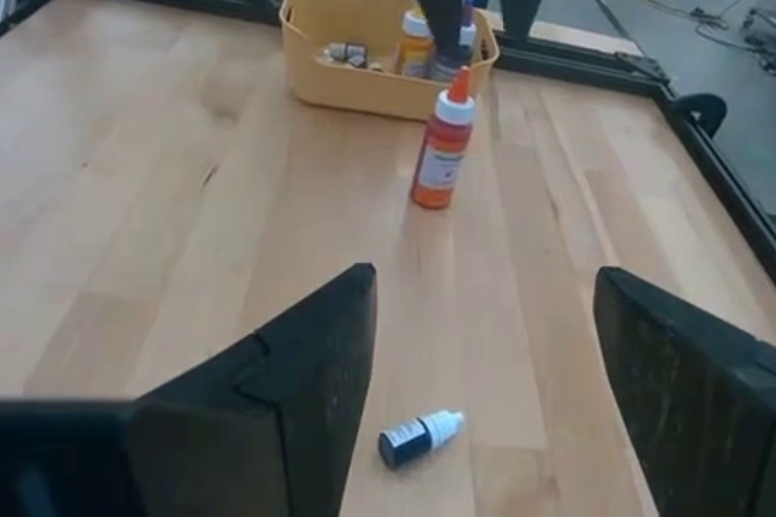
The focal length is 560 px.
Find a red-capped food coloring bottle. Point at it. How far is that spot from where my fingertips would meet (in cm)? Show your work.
Where the fingertips would meet: at (488, 299), depth ~ 10.9 cm
Red-capped food coloring bottle: at (447, 136), depth ~ 41.0 cm
Ahead = object depth - fingertip depth = 41.0 - 10.9 = 30.1 cm
Right of the fingertips ~ -0.1 cm
Down from the fingertips ~ -6.9 cm
Straight-line distance = sqrt(ahead**2 + right**2 + down**2) = sqrt(30.1**2 + (-0.1)**2 + (-6.9)**2) = 30.9 cm
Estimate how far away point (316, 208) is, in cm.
42.8
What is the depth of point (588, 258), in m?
0.453
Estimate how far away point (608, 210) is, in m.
0.514
